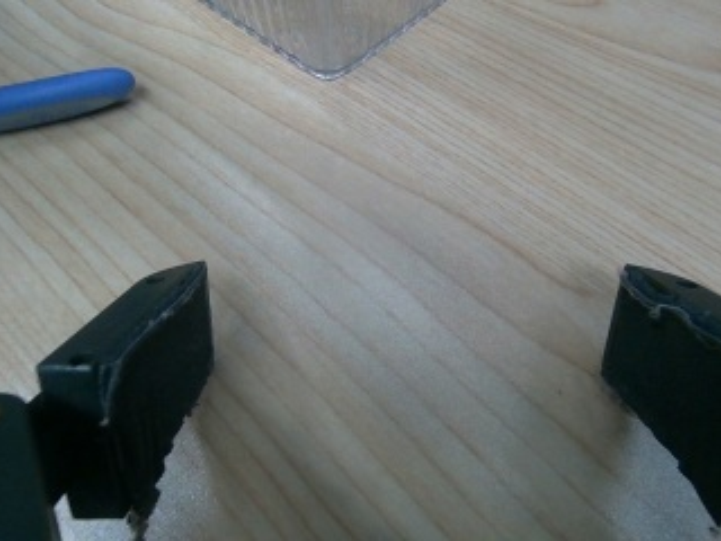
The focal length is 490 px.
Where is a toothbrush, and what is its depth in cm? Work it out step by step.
Position in the image: (19, 102)
Edge pixels: (4, 87), (12, 129)
Apparent size = sqrt((12 - 4)^2 + (129 - 87)^2) = 43 px
Physical size: about 1.0 cm
Distance = focal length * physical size / apparent size = 490 * 1.0 / 43 = 11.4 cm
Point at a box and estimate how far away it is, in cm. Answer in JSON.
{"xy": [327, 34], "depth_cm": 12.5}
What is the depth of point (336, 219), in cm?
11.7
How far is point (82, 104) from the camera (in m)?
0.13
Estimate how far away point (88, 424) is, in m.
0.06
